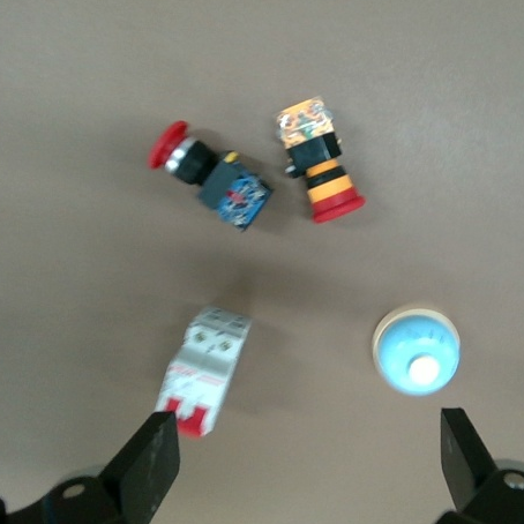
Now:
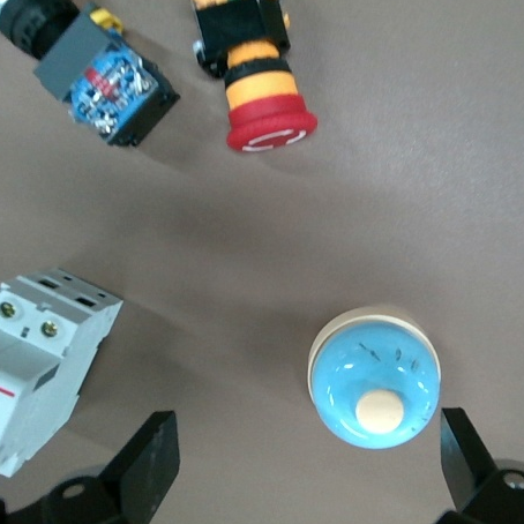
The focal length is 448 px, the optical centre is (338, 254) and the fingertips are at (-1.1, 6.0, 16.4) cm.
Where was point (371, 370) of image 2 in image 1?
[415, 346]
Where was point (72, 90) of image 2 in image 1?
[218, 205]
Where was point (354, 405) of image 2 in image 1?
[407, 369]
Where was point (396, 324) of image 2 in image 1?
[427, 316]
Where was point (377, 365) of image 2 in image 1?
[418, 342]
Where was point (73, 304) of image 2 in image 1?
[232, 327]
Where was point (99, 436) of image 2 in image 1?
[245, 407]
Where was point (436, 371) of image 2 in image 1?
[456, 341]
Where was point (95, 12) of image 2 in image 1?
[227, 155]
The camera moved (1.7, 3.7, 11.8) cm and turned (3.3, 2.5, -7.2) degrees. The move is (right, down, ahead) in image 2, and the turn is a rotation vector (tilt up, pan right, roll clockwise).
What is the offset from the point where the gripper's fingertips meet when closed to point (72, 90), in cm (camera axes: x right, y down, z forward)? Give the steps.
Match in image 1: (218, 205)
Lens distortion: small
Corrected for the turn = (218, 205) rotated by (-3.3, -2.5, 7.2) degrees = (203, 215)
Shift in x = 203 - 72 = 131 px
Pixels from centre = 203 - 338 = -135 px
Depth = (focal length · move right - pixels from centre · move ahead) / shift = (448 · 1.7 - (-135) · 11.8) / 131 = (761.6 - (-1593)) / 131 = 2354.6 / 131 = 18.0 cm
Right of the camera ≈ -10.9 cm
Down from the camera ≈ -6.6 cm
Offset = (right, down, depth) - fingertips = (-10.9, -6.6, 18.0) - (-1.1, 6.0, 16.4) = (-9.8, -12.6, 1.6) cm
Between the fingers? no
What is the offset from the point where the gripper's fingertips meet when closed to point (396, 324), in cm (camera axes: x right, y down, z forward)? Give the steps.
Match in image 1: (427, 316)
Lens distortion: small
Corrected for the turn = (427, 316) rotated by (-3.3, -2.5, 7.2) degrees = (398, 351)
Shift in y = 351 - 324 = 27 px
Pixels from centre = 351 - 254 = 97 px
Depth = (focal length · move down - pixels from centre · move ahead) / shift = (448 · 3.7 - 97 · 11.8) / 27 = (1657.6 - 1144.6) / 27 = 513 / 27 = 19.0 cm
Right of the camera = (x - centre x) · depth / focal length = (396 - 338) · 19.0 / 448 = 2.5 cm
Down from the camera = (y - centre y) · depth / focal length = (324 - 254) · 19.0 / 448 = 3.0 cm
Offset = (right, down, depth) - fingertips = (2.5, 3.0, 19.0) - (-1.1, 6.0, 16.4) = (3.6, -3.0, 2.6) cm
Between the fingers? no
